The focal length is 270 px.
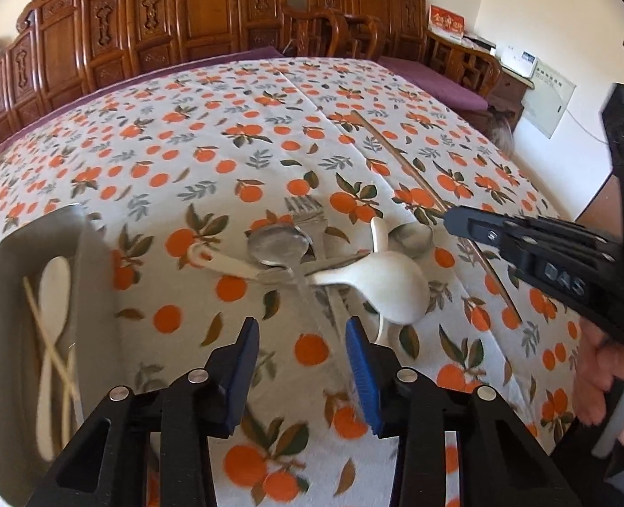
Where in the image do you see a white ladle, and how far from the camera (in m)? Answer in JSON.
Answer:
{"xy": [397, 292], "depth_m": 0.164}

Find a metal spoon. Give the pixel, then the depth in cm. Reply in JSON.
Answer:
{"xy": [280, 245], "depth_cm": 19.1}

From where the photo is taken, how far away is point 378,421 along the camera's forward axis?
0.07m

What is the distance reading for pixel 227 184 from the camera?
239mm

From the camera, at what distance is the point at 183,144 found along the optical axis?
276 millimetres

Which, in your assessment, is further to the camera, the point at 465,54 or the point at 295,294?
the point at 465,54

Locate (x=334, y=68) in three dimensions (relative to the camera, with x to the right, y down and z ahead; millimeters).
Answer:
(53, -408, 502)

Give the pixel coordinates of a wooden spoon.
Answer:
[53, 283]

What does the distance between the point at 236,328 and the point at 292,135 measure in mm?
229

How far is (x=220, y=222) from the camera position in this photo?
21.2 cm

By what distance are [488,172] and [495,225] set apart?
0.25 m

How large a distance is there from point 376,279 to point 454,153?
276 mm

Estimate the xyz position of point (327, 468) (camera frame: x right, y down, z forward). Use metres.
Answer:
(0.010, 0.120, 0.117)

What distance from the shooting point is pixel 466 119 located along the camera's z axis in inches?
35.73

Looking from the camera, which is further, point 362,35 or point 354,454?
point 362,35

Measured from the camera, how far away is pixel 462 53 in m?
0.91

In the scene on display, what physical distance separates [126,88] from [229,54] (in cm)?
70.6

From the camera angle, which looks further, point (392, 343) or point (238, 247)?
point (238, 247)

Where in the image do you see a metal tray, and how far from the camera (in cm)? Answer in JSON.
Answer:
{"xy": [96, 274], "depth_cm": 13.6}

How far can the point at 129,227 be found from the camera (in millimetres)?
199

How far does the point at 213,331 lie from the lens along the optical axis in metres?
0.16

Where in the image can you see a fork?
[306,212]
